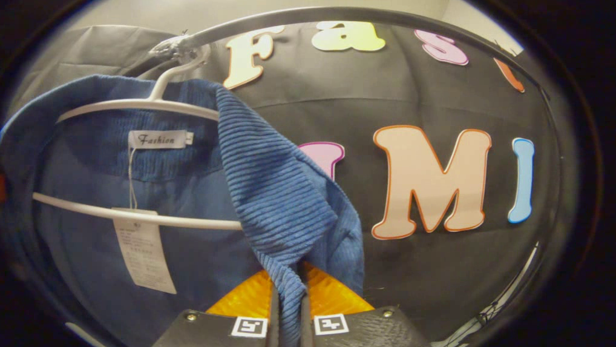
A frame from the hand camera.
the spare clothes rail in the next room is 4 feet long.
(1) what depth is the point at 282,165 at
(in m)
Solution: 0.140 m
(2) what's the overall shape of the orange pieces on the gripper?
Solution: they're wedge-shaped, a bit like two triangular fins.
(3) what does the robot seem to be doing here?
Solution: handling a garment on a hanger
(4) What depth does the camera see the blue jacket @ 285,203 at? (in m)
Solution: 0.128 m
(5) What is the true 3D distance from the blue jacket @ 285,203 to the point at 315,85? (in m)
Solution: 0.483 m
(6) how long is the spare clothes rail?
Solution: 4 feet
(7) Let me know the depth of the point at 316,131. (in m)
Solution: 0.493 m
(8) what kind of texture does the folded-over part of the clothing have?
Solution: it has raised parallel ridges, like corduroy.
